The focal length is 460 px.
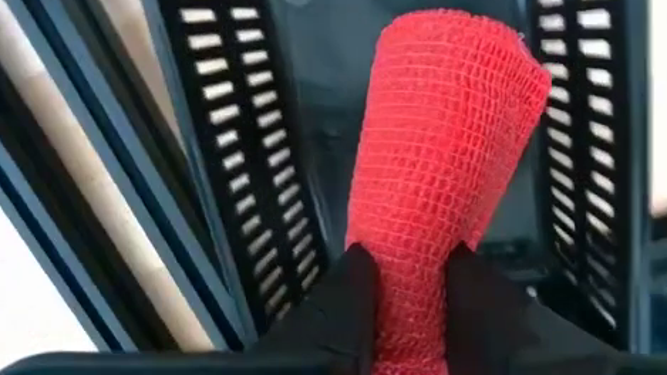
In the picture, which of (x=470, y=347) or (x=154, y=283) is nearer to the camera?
(x=470, y=347)

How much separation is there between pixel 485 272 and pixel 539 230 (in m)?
0.110

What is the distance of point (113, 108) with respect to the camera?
174 millimetres

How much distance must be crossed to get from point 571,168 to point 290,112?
0.104 metres

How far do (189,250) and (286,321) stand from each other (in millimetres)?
132

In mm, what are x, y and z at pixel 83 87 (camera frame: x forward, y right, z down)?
(176, -94, -38)

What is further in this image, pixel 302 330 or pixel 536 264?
pixel 536 264

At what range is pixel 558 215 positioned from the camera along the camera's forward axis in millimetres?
173

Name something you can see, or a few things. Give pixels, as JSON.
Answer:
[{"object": "black slotted basket", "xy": [233, 135]}, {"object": "red mesh-wrapped cylinder", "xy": [445, 148]}]

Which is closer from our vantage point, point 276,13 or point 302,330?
point 302,330

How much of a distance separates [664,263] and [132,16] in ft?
0.750

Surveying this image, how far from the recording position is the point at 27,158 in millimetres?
193

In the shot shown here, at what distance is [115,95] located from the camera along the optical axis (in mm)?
173

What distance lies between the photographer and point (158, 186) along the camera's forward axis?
18.1 centimetres

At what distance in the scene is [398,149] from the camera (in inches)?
3.60

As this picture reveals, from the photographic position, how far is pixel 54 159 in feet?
0.657

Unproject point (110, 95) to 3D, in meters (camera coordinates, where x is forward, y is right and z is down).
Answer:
(0.172, -0.082, -0.034)

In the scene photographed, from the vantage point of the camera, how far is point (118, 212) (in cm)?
20.7
